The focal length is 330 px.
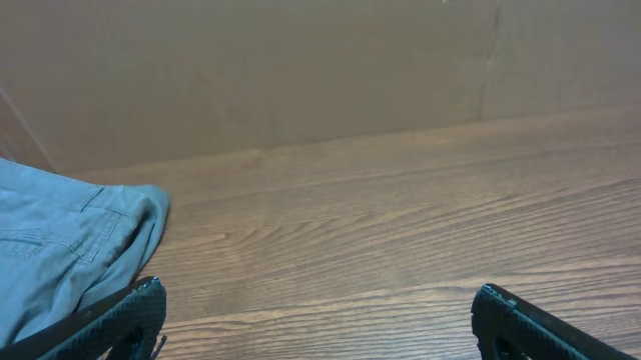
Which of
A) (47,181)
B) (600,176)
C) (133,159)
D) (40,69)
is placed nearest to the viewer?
(47,181)

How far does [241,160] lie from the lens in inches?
22.55

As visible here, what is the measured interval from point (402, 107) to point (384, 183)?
20.6 centimetres

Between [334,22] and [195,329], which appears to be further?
[334,22]

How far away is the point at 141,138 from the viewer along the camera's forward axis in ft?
1.901

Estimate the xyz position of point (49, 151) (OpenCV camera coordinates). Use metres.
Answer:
(-0.489, -0.053, 0.578)

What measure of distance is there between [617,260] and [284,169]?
41.8 centimetres

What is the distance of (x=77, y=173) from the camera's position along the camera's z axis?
1.926 ft

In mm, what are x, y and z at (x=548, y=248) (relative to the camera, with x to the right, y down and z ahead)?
(231, 69, 329)

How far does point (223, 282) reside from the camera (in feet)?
1.082

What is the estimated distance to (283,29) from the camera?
0.509 m

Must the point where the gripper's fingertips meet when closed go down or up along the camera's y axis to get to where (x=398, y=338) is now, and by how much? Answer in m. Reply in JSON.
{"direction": "down", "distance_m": 0.093}

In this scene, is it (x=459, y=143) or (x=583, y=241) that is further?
(x=459, y=143)

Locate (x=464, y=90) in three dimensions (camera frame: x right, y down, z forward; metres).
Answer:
(0.264, -0.168, 0.600)

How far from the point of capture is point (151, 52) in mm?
505

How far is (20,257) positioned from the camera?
29.0 centimetres

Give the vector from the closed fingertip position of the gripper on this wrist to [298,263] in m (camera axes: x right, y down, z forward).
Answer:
(-0.023, 0.053, 0.247)

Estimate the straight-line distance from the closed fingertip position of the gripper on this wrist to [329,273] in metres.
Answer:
0.240

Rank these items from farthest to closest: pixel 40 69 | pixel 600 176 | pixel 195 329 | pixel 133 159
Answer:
pixel 133 159, pixel 40 69, pixel 600 176, pixel 195 329

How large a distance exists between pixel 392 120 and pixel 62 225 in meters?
0.514

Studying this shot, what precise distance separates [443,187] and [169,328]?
360mm

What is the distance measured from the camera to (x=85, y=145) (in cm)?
57.7

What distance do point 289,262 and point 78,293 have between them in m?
0.193

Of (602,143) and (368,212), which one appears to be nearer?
(368,212)

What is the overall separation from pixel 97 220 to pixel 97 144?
303 millimetres

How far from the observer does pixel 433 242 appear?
35.1 centimetres

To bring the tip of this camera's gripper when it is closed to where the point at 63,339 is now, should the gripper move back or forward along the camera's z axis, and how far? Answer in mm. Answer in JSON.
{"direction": "back", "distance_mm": 36}
